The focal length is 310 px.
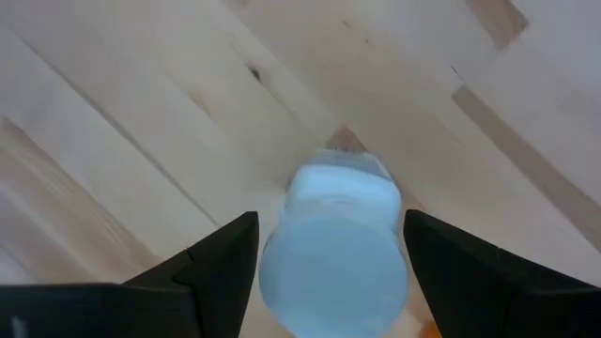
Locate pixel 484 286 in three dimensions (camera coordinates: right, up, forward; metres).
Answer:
(0.039, -0.025, 0.065)

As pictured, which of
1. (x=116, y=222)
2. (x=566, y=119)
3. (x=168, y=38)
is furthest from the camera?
(x=116, y=222)

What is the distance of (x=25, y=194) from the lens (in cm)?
18.9

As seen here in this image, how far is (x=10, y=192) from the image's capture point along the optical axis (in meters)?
0.19

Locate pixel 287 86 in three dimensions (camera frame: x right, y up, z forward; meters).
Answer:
(-0.008, 0.042, 0.151)

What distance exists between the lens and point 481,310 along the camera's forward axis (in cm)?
6.6

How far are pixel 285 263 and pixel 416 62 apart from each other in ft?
0.37

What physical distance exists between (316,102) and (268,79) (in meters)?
0.03

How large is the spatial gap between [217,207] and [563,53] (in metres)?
0.18

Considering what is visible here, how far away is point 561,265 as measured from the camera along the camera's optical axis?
14.7cm

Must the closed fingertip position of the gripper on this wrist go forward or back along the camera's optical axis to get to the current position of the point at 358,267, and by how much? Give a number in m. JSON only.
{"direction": "back", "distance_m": 0.035}

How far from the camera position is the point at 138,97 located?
0.16 metres

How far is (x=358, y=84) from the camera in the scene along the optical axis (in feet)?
0.48

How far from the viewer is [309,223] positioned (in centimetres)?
7.5

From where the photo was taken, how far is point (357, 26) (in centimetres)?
14.0

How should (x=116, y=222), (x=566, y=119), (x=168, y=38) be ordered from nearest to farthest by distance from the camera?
(x=566, y=119)
(x=168, y=38)
(x=116, y=222)

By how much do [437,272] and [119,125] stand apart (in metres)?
0.17

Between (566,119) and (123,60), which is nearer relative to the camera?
(566,119)

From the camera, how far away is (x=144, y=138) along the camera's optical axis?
0.553ft

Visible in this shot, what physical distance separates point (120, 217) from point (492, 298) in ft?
0.62

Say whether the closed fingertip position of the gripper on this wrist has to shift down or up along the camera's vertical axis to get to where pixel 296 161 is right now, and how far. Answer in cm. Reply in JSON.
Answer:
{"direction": "up", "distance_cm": 2.5}

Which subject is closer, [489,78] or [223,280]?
[223,280]

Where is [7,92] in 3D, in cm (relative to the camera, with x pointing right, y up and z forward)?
(-17.3, 4.7, 17.7)

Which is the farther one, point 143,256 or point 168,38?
point 143,256

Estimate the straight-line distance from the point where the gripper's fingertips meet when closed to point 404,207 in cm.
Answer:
6.0

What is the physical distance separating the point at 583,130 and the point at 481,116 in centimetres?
4.4

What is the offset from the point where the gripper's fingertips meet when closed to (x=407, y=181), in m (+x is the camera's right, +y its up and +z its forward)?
(0.041, 0.014, 0.041)
